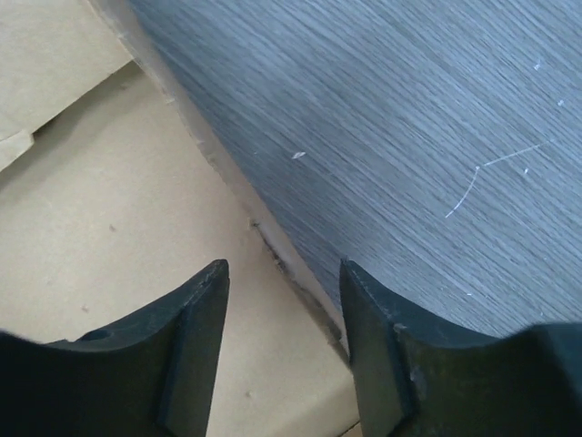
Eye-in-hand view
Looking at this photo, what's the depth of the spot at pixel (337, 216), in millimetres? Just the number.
177
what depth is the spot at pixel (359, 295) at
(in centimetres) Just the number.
10.3
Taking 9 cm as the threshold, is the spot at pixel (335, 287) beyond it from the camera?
yes
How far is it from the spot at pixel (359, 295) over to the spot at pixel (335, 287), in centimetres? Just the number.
8.0
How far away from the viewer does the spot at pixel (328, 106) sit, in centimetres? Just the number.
17.0
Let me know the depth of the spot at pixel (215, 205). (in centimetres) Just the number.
17.8
